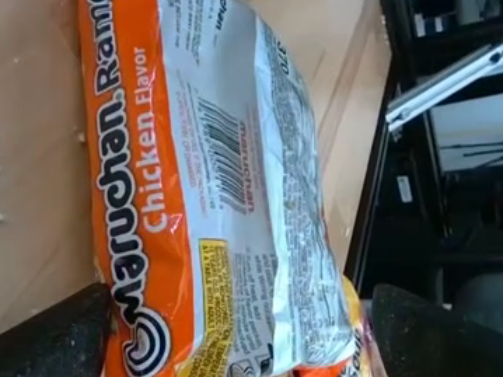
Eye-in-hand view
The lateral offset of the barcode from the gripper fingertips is 0.003 meters left.
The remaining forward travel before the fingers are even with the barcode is 0.031 meters.
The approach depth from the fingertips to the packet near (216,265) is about 0.007 meters.
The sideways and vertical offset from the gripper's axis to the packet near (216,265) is 0.005 meters left and 0.006 meters up.
